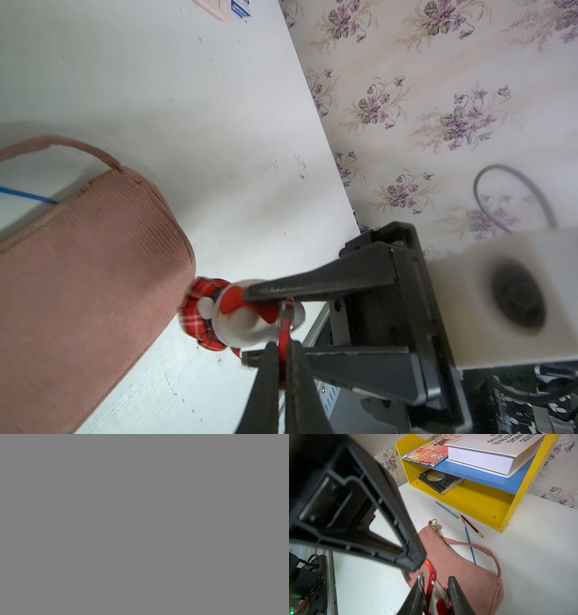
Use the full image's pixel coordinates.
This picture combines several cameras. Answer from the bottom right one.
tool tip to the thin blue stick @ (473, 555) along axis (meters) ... 0.16
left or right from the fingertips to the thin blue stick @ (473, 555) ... right
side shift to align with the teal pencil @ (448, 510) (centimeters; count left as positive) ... -5
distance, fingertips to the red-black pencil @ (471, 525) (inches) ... 11
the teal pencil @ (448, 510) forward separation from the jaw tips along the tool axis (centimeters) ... 32
